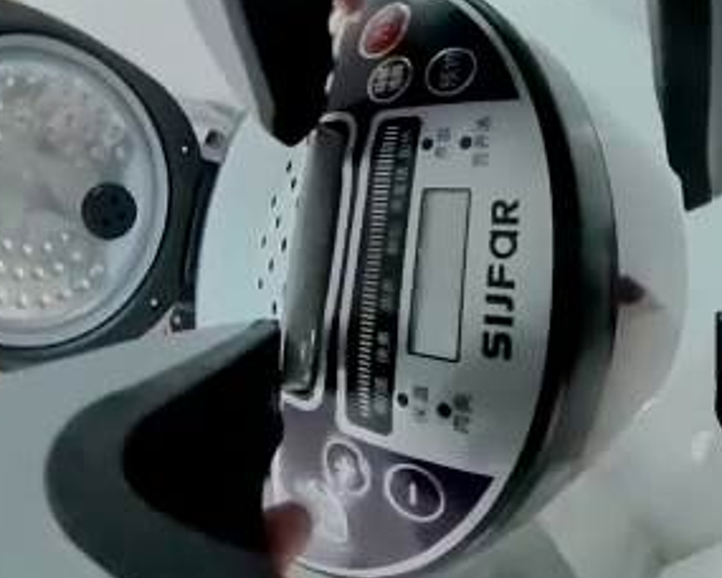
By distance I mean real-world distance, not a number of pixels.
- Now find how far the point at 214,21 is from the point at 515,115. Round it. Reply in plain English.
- Roughly 4 inches in a straight line.
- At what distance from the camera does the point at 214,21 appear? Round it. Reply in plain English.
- The point at 214,21 sits about 4 inches away.
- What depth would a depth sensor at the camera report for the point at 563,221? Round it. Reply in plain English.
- About 3 inches from the camera.
